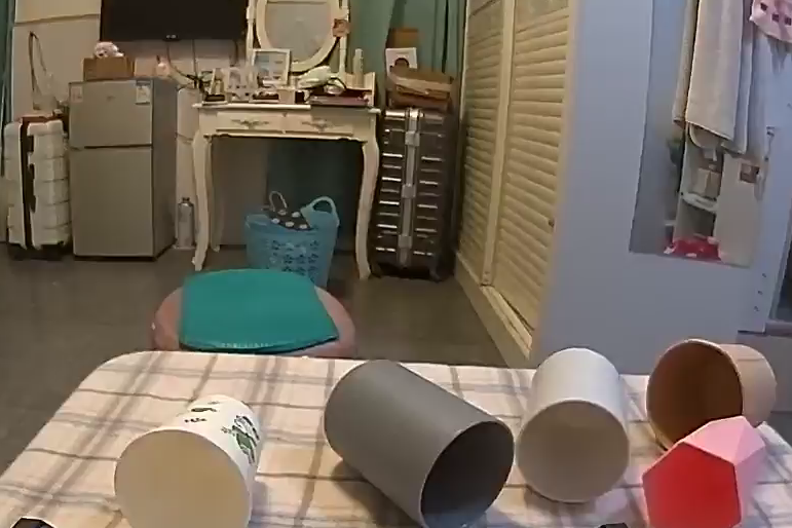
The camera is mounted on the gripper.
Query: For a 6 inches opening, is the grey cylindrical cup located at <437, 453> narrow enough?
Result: Yes.
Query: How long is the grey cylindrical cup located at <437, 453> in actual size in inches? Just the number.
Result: 4.6
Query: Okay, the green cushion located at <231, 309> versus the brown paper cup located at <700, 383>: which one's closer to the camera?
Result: brown paper cup
